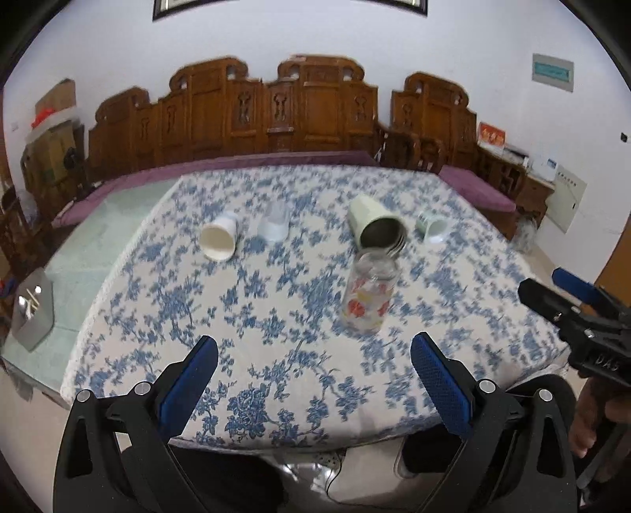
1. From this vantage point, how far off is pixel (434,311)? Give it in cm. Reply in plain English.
From the viewpoint of this photo, pixel (434,311) is 34.7 centimeters away.
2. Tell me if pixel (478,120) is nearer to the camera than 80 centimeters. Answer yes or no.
No
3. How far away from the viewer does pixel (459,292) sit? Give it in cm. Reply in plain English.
In this image, the depth of pixel (459,292) is roughly 38.0 centimeters.
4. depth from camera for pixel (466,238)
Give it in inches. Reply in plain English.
Pixel (466,238) sits 20.4 inches from the camera.
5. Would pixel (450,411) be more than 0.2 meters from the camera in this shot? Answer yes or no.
No
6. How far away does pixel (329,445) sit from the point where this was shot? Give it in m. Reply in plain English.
Relative to the camera, pixel (329,445) sits at a depth of 0.213 meters.
